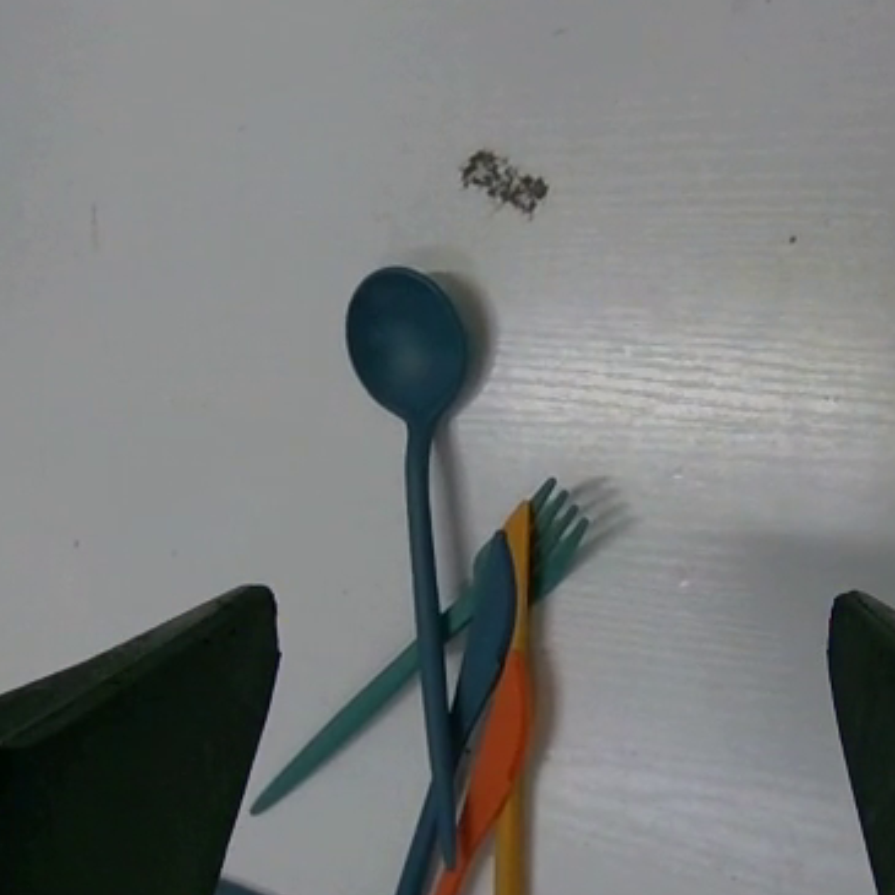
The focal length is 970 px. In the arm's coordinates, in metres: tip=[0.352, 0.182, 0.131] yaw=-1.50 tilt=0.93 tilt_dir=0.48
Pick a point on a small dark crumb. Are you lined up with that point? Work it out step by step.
Small dark crumb: at (484, 170)
Spot straight below the gripper: (769, 545)
Offset right in the picture ~ -0.083 m
Offset up in the picture ~ 0.105 m
Picture right, in the arm's axes = (cos(yaw), sin(yaw)) = (cos(-1.50), sin(-1.50)) = (0.071, -0.997)
Picture up, in the arm's axes = (-sin(yaw), cos(yaw)) = (0.997, 0.071)
Move = offset right * picture right + offset up * picture up = -0.083 * (0.071, -0.997) + 0.105 * (0.997, 0.071) = (0.099, 0.090) m
New position = tip + move = (0.352, 0.182) + (0.099, 0.090) = (0.451, 0.272) m
Length of the move = sqrt(0.099**2 + 0.090**2) = 0.134 m
Lined up (within 0.02 m)? 0.134 >= 0.02, so no
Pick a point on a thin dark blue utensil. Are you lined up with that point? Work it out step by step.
Thin dark blue utensil: at (408, 342)
Spot straight below the gripper: (769, 545)
Offset right in the picture ~ -0.101 m
Offset up in the picture ~ 0.055 m
Picture right, in the arm's axes = (cos(yaw), sin(yaw)) = (cos(-1.50), sin(-1.50)) = (0.071, -0.997)
Picture up, in the arm's axes = (-sin(yaw), cos(yaw)) = (0.997, 0.071)
Move = offset right * picture right + offset up * picture up = -0.101 * (0.071, -0.997) + 0.055 * (0.997, 0.071) = (0.048, 0.105) m
New position = tip + move = (0.352, 0.182) + (0.048, 0.105) = (0.400, 0.287) m
Length of the move = sqrt(0.048**2 + 0.105**2) = 0.115 m
Lined up (within 0.02 m)? 0.115 >= 0.02, so no
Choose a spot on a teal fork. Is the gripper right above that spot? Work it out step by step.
Teal fork: at (560, 525)
Spot straight below the gripper: (769, 545)
Offset right in the picture ~ -0.058 m
Offset up in the picture ~ 0.004 m
Picture right, in the arm's axes = (cos(yaw), sin(yaw)) = (cos(-1.50), sin(-1.50)) = (0.071, -0.997)
Picture up, in the arm's axes = (-sin(yaw), cos(yaw)) = (0.997, 0.071)
Move = offset right * picture right + offset up * picture up = -0.058 * (0.071, -0.997) + 0.004 * (0.997, 0.071) = (0.000, 0.058) m
New position = tip + move = (0.352, 0.182) + (0.000, 0.058) = (0.352, 0.240) m
Length of the move = sqrt(0.000**2 + 0.058**2) = 0.058 m
Lined up (within 0.02 m)? 0.058 >= 0.02, so no
